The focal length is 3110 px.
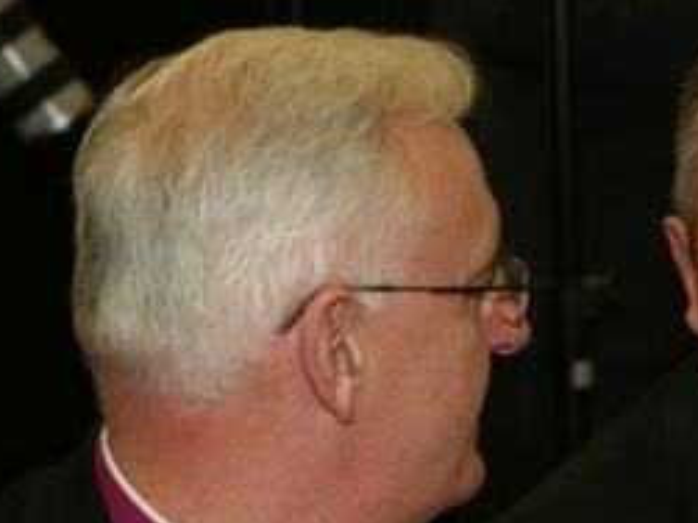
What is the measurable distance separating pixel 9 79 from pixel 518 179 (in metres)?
0.95

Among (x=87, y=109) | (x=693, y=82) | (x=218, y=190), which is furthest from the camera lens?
(x=87, y=109)

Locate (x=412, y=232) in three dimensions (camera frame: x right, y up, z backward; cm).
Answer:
(5, 2, -234)

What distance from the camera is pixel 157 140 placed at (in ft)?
7.52

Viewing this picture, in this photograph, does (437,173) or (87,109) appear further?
(87,109)

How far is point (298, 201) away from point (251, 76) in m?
0.10

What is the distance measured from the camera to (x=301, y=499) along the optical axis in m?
2.36

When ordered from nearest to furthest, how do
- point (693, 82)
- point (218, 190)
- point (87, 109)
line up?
1. point (218, 190)
2. point (693, 82)
3. point (87, 109)

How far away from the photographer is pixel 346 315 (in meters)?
2.32

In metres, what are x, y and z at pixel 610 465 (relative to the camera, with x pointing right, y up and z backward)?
(0.26, -0.20, -3.06)

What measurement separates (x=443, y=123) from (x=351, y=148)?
0.35 ft

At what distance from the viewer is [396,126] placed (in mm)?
2339

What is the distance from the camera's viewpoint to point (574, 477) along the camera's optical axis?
120 inches

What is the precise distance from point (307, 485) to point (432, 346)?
0.14m

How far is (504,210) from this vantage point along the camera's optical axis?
4816 millimetres

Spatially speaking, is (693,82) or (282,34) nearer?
(282,34)

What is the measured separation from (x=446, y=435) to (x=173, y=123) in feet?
1.07

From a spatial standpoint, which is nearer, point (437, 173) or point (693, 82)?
point (437, 173)

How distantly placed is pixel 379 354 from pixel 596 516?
68 cm

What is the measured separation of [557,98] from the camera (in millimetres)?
4362

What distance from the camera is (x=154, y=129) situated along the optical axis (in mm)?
2301

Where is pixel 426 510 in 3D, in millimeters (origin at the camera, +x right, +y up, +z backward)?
(60, -192, -2401)

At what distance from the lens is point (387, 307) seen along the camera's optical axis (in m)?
2.34
